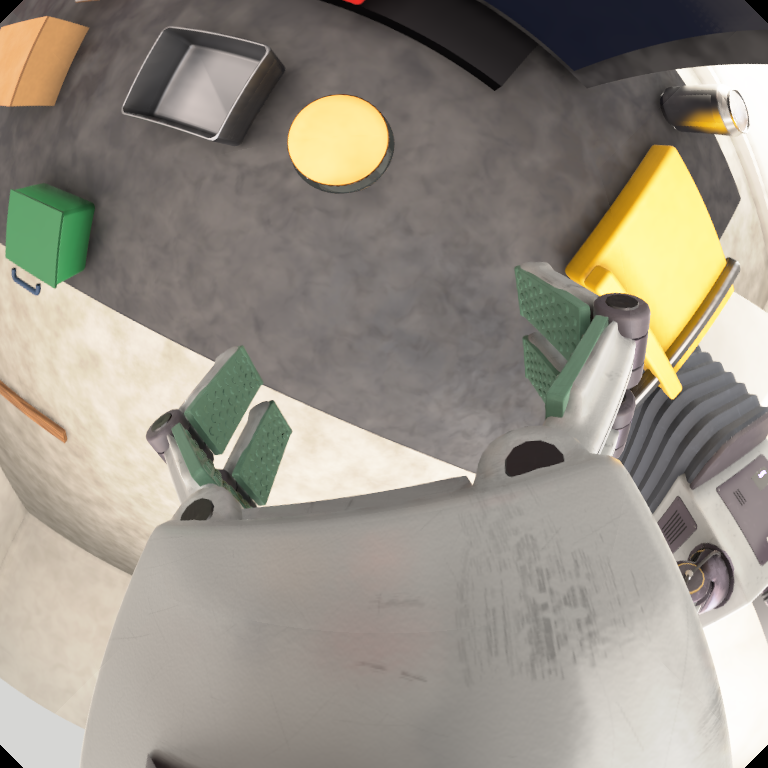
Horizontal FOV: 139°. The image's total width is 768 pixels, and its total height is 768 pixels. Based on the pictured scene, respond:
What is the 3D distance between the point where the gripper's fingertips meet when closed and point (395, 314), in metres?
0.238

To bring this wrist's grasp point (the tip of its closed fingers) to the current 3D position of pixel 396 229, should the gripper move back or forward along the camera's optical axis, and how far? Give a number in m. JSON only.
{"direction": "forward", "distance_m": 0.171}

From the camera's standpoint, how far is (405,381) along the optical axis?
410 millimetres

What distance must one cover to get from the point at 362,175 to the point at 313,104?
0.063 meters

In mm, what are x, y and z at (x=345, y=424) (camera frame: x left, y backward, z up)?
(204, -1667, -215)

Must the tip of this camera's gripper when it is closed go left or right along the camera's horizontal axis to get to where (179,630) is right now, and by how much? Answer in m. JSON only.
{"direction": "left", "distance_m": 0.028}

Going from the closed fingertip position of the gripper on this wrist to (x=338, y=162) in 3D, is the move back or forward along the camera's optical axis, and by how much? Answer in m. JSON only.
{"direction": "forward", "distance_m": 0.044}

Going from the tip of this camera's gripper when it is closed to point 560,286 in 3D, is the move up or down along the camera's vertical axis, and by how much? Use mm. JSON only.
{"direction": "up", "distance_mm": 18}

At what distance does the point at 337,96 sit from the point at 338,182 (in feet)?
0.208

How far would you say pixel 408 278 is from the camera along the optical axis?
0.332 meters

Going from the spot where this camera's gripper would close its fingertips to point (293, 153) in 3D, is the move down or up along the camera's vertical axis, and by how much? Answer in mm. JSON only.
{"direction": "up", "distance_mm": 142}

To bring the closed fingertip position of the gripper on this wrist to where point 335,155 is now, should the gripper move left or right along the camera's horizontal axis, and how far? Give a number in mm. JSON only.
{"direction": "left", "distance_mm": 33}

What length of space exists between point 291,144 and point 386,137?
0.063 meters

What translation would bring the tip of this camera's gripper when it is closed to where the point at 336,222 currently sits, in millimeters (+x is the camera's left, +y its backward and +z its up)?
(50, -164, 154)

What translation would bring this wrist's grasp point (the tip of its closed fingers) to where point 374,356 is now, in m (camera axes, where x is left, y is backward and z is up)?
(0.013, -0.258, 0.023)

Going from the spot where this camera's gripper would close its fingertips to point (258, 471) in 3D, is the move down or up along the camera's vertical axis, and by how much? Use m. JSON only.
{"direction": "down", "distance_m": 0.045}

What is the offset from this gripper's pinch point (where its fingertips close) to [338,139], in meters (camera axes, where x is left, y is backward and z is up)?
(0.031, -0.034, 0.149)

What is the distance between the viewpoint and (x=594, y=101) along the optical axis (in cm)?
19.9

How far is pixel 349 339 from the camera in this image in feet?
1.219

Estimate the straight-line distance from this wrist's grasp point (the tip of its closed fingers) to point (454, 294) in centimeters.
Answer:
24.6
